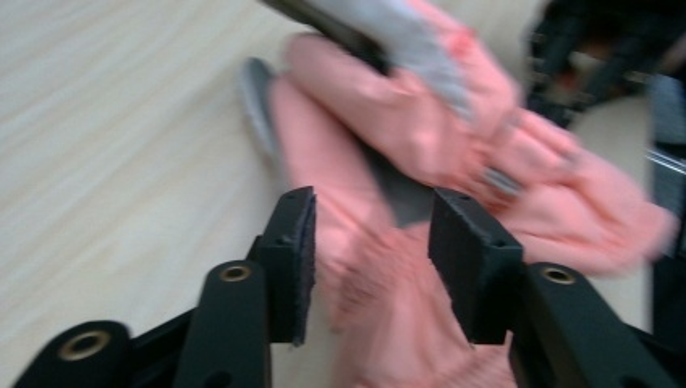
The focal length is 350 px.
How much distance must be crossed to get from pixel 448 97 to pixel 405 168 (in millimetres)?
37

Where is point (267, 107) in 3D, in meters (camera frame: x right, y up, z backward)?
(-0.042, 0.049, -0.196)

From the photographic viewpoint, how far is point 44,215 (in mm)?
177

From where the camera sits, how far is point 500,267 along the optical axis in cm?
7.3

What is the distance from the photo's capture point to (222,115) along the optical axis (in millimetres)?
224

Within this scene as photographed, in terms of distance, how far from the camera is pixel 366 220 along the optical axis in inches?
6.67

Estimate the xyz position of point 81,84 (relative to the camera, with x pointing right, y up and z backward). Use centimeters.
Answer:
(-16.9, 7.1, -22.5)

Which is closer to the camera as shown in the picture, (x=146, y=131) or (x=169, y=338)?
(x=169, y=338)

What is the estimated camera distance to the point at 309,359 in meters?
0.157

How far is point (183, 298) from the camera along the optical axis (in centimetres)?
16.4

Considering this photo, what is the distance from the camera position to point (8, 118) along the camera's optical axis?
205mm

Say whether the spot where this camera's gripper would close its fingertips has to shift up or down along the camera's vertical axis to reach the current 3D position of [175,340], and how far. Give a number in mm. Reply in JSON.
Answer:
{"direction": "down", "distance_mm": 19}

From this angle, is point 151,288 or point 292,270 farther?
point 151,288

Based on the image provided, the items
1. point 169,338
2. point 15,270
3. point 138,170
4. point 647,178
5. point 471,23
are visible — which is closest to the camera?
point 169,338

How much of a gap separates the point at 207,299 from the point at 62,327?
14.0 cm

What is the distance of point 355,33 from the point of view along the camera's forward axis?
15.6 centimetres

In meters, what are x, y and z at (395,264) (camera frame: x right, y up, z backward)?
(0.024, -0.032, -0.163)

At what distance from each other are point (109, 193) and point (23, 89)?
103 millimetres

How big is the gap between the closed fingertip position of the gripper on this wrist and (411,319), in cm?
6.2

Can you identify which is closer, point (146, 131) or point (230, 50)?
point (146, 131)

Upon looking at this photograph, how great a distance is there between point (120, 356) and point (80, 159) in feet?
0.621

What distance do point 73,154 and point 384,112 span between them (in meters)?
0.176

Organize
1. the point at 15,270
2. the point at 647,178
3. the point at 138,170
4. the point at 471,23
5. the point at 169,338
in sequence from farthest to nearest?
1. the point at 471,23
2. the point at 647,178
3. the point at 138,170
4. the point at 15,270
5. the point at 169,338

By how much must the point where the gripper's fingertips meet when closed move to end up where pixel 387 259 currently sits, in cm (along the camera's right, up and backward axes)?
(1.1, -2.3, -5.0)

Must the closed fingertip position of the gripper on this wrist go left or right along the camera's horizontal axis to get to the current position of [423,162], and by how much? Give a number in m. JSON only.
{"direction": "right", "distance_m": 0.027}

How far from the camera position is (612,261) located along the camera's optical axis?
14.0cm

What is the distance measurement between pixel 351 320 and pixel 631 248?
12.0 centimetres
